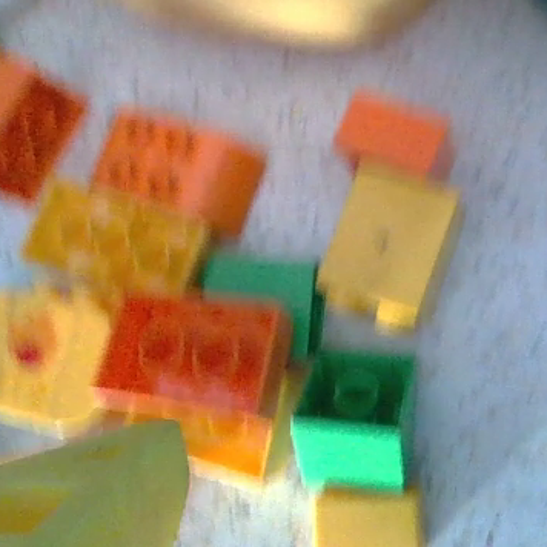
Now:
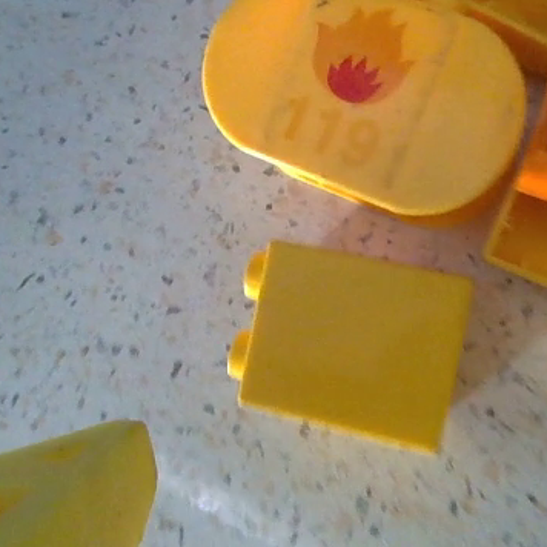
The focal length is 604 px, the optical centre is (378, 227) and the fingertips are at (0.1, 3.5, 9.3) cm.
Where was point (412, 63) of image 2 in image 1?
[60, 340]
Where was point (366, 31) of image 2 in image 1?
[35, 327]
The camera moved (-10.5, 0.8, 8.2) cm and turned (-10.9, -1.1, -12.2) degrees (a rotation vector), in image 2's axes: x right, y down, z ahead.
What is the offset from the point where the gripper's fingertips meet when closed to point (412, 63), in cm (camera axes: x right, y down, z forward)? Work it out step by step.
In image 1: (60, 340)
Lens distortion: small
With the camera's turn undone = (60, 340) rotated by (10.9, 1.1, 12.2) degrees = (72, 157)
Disparity in x = 72 − 412 = -340 px
Pixels from centre = 72 − 378 = -306 px
Depth = (focal length × move right − pixels from centre × move ahead) ÷ disparity = (604 × (-10.5) − (-306) × 8.2) ÷ (-340) = (-6342 − (-2509.2)) ÷ (-340) = -3832.8 ÷ (-340) = 11.3 cm
Right of the camera = (x − centre x) × depth ÷ focal length = (412 − 378) × 11.3 ÷ 604 = 0.6 cm
Down from the camera = (y − centre y) × depth ÷ focal length = (63 − 227) × 11.3 ÷ 604 = -3.1 cm
From the fingertips = (right, down, depth) − fingertips = (0.6, -3.1, 11.3) − (0.1, 3.5, 9.3) = (0.5, -6.6, 2.0) cm
Is that point where the fingertips would close? no
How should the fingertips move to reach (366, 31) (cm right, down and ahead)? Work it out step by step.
In image 1: (35, 327)
Lens distortion: small
With the camera's turn undone = (35, 327) rotated by (10.9, 1.1, 12.2) degrees = (50, 139)
Disparity in x = 50 − 366 = -316 px
Pixels from centre = 50 − 378 = -328 px
Depth = (focal length × move right − pixels from centre × move ahead) ÷ disparity = (604 × (-10.5) − (-328) × 8.2) ÷ (-316) = (-6342 − (-2689.6)) ÷ (-316) = -3652.4 ÷ (-316) = 11.6 cm
Right of the camera = (x − centre x) × depth ÷ focal length = (366 − 378) × 11.6 ÷ 604 = -0.2 cm
Down from the camera = (y − centre y) × depth ÷ focal length = (31 − 227) × 11.6 ÷ 604 = -3.8 cm
From the fingertips = (right, down, depth) − fingertips = (-0.2, -3.8, 11.6) − (0.1, 3.5, 9.3) = (-0.3, -7.3, 2.3) cm
Is that point where the fingertips would close? no
